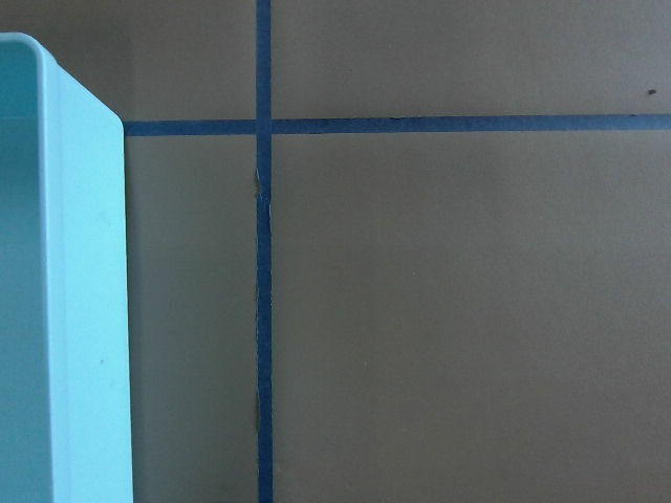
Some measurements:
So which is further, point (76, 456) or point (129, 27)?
That would be point (129, 27).
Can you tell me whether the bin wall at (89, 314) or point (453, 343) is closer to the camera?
I'd say the bin wall at (89, 314).
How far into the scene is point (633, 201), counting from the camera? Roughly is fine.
The camera is 326mm from point (633, 201).
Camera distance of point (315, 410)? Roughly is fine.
330mm or so.
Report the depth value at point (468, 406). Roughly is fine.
Depth: 328mm.
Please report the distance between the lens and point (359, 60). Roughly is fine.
I'd say 329mm.
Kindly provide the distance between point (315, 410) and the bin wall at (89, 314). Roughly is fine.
I get 156mm.
